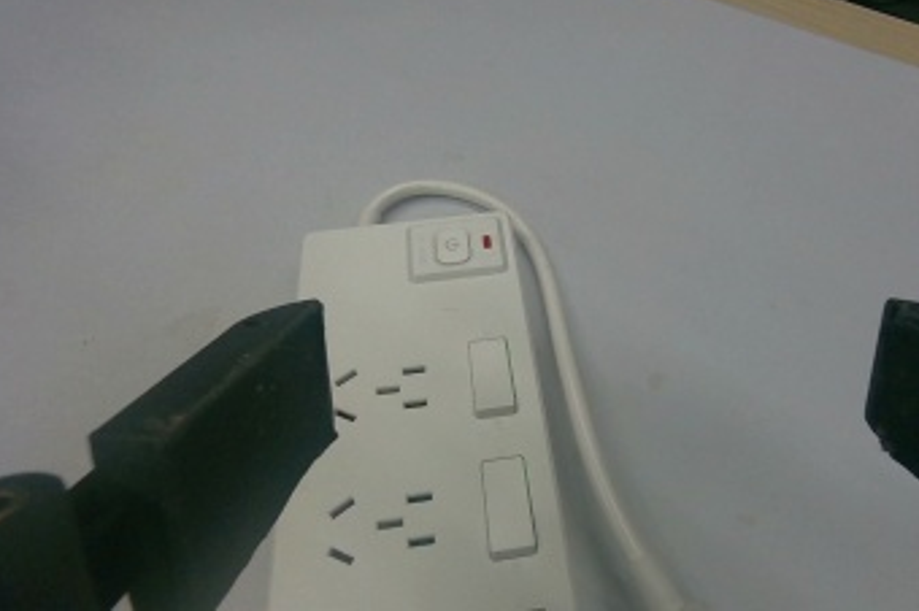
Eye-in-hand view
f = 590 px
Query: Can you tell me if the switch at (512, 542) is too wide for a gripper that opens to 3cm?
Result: no
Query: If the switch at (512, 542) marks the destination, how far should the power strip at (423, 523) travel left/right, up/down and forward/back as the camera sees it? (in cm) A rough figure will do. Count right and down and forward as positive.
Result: (+3, +0, +0)
